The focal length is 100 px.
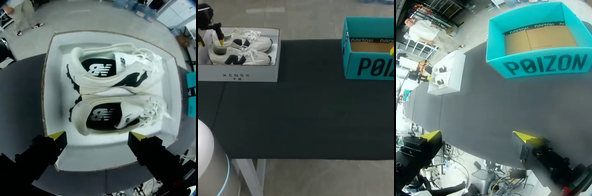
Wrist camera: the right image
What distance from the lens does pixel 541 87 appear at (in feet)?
1.161

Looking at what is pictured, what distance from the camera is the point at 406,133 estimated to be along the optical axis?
2.588 meters

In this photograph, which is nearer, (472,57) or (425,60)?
(472,57)

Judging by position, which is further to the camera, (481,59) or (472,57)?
(472,57)

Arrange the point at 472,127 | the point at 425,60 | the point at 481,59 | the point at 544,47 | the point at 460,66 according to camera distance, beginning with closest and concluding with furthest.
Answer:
the point at 544,47 → the point at 472,127 → the point at 481,59 → the point at 460,66 → the point at 425,60

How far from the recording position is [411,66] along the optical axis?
3144 millimetres

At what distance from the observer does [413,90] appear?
1606 mm

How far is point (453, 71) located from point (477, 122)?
0.348 meters

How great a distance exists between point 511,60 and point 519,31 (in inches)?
12.12

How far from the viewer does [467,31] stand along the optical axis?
7.606ft

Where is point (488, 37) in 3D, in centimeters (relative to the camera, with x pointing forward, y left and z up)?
(34.3, 1.4, 25.0)

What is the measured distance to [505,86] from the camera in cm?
44.5

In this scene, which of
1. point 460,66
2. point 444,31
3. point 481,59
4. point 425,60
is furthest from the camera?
point 425,60

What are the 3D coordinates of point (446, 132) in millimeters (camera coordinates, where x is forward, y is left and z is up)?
(618, 340, -255)

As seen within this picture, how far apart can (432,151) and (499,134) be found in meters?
0.364

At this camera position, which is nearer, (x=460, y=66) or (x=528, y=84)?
(x=528, y=84)

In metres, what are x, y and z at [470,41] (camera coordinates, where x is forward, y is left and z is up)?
(2.064, 0.525, 1.398)

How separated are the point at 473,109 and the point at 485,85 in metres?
0.150

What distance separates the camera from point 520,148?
0.269 feet

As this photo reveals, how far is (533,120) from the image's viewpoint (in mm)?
348

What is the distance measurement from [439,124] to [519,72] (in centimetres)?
71.7

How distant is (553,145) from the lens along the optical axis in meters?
0.282

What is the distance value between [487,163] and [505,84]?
1.077 metres
